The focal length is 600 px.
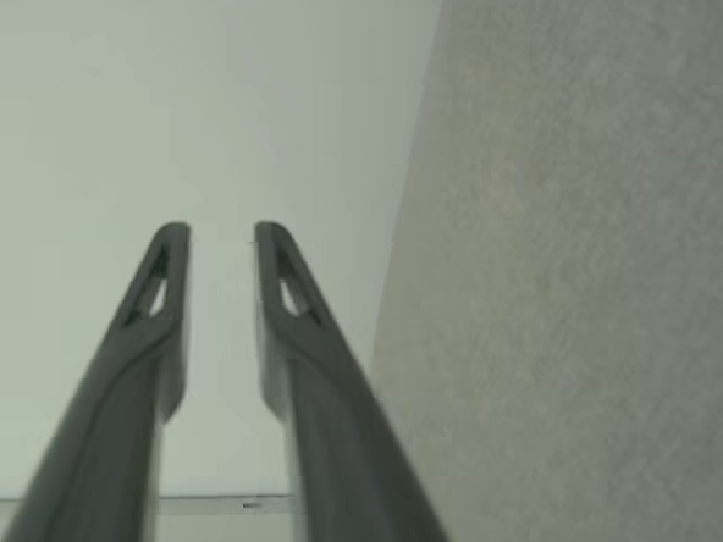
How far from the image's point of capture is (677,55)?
174 millimetres

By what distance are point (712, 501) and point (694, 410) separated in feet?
0.074

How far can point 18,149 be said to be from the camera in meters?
0.532

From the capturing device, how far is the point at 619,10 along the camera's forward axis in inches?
7.50

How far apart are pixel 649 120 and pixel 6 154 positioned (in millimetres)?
558

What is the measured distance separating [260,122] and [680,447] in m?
0.491

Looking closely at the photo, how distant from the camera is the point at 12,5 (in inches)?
18.32

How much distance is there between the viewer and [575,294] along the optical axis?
0.222 m

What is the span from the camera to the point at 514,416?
26.5 centimetres

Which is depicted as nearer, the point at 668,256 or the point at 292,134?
the point at 668,256

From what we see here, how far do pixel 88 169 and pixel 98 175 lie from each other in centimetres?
1.2

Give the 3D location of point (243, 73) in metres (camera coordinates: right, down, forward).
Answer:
(-0.113, -0.195, 0.565)

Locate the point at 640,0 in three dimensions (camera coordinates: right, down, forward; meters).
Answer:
(0.079, -0.078, 0.183)

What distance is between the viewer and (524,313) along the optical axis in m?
0.251

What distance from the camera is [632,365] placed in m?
0.201

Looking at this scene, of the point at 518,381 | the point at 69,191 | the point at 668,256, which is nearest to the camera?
the point at 668,256

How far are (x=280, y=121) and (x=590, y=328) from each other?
1.468ft

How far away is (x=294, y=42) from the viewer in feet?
1.843

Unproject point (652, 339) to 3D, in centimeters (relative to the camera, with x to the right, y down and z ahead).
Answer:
(8.0, 1.9, 19.3)

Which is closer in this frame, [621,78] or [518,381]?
[621,78]

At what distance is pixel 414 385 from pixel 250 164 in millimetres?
328

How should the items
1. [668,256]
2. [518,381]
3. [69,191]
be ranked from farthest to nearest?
[69,191], [518,381], [668,256]

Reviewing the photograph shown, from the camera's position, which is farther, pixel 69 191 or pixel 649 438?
pixel 69 191
